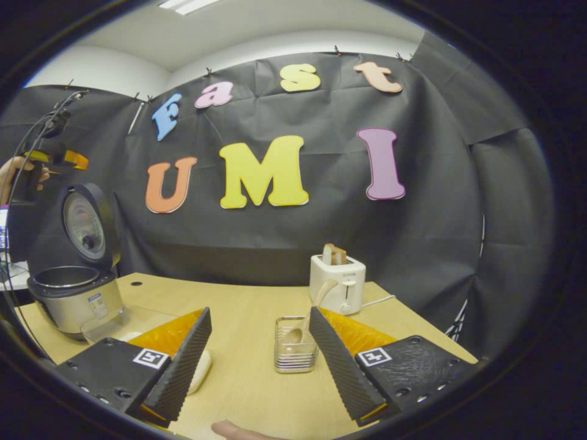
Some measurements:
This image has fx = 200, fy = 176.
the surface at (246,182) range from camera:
75 cm
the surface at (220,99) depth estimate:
83 cm
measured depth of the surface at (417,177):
63 cm
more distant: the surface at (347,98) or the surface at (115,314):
the surface at (347,98)
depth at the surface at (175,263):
79 cm
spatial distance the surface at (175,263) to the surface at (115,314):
54 cm
